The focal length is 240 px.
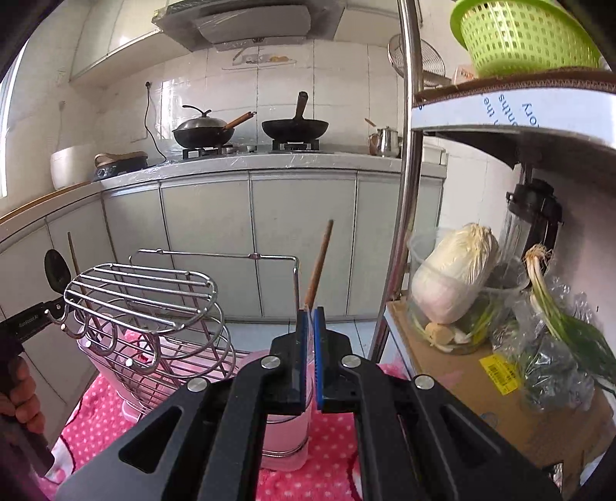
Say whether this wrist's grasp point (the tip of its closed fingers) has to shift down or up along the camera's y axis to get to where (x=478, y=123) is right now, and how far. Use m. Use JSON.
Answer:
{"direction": "up", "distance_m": 0.180}

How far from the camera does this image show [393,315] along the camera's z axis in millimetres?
438

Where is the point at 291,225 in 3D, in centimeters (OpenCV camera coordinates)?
(-6.7, -11.2, 90.1)

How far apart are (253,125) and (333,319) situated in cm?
115.9

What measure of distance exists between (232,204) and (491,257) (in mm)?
830

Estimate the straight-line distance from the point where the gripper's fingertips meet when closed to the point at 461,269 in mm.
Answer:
294

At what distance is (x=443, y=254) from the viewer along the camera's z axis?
0.343 meters

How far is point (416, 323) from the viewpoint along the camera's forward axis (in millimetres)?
386

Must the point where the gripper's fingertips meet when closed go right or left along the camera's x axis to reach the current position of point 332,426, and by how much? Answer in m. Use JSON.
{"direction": "right", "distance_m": 0.030}

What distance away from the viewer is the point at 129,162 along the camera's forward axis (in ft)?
2.717

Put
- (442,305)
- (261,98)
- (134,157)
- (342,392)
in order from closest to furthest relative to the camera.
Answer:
(342,392) < (442,305) < (134,157) < (261,98)

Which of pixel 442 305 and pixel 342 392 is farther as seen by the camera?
pixel 442 305

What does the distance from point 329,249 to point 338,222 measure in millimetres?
117

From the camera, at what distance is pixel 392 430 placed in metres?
0.046

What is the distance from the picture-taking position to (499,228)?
53.8 centimetres

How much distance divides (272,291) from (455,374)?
0.842 m

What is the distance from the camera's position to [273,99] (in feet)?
3.776

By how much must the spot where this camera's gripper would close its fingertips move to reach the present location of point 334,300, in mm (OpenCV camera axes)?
(113, 171, 934)

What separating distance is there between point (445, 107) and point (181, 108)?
1504 millimetres

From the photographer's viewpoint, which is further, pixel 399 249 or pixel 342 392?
pixel 399 249

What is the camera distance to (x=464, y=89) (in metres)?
0.182

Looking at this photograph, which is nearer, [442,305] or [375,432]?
[375,432]

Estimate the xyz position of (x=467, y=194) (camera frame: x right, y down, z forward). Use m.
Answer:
(0.566, -0.215, 0.693)

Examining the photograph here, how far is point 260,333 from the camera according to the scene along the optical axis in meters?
1.070

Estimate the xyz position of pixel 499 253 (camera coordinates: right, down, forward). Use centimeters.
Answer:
(36.0, -0.2, 34.2)

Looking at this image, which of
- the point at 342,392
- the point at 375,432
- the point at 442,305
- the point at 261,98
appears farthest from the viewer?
the point at 261,98

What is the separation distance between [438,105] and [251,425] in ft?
1.239
